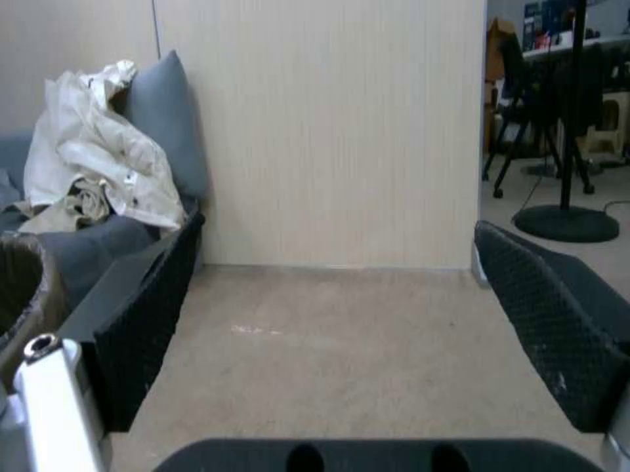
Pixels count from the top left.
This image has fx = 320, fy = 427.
Input: does the surface at <611, 96> exceed 6 m in distance from the camera
Output: No
Input: Where along the depth axis is the surface at <323, 83>, counting from the camera?
Output: Approx. 1.23 m
Input: I want to know how far the surface at <126, 236> is from the camera.
Output: Approx. 1.06 m
